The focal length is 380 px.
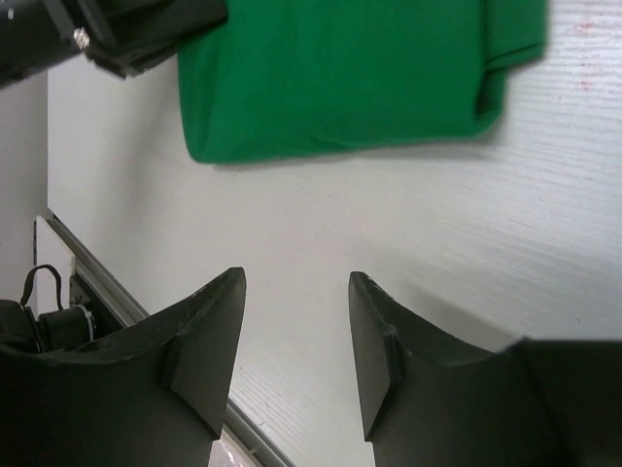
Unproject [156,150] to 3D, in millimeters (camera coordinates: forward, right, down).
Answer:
(377, -154, -89)

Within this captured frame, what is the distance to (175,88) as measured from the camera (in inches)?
13.47

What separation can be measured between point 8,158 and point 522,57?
78.0 centimetres

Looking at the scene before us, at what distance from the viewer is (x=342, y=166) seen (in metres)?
0.23

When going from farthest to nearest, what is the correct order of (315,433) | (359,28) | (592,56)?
(315,433) > (359,28) > (592,56)

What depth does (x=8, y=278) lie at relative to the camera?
73.4 centimetres

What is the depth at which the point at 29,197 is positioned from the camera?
69.0 centimetres

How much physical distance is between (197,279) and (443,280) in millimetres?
232

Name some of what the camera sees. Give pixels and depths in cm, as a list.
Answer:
- green t-shirt (340, 79): 21.1 cm

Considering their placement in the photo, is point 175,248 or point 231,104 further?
point 175,248

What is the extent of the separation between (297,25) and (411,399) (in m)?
0.24

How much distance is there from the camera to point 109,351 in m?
0.07

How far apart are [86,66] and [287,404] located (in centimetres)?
48.7

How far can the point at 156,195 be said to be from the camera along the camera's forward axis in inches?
15.13

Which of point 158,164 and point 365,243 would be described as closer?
point 365,243

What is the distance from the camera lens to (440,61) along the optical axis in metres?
0.17

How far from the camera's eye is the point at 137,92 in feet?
1.30

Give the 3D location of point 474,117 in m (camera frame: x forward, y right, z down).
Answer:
(0.166, 0.072, -0.054)
